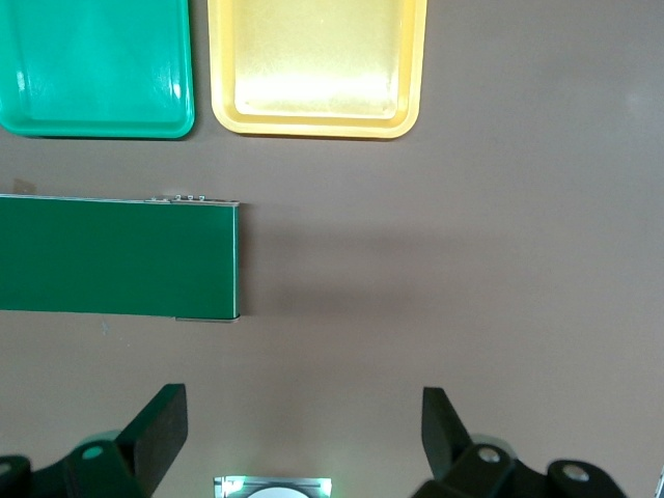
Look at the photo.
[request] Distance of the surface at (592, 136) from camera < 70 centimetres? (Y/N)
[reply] Y
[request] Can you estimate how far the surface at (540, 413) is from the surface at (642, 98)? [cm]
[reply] 48.9 centimetres
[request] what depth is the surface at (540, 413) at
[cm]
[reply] 64.3 centimetres
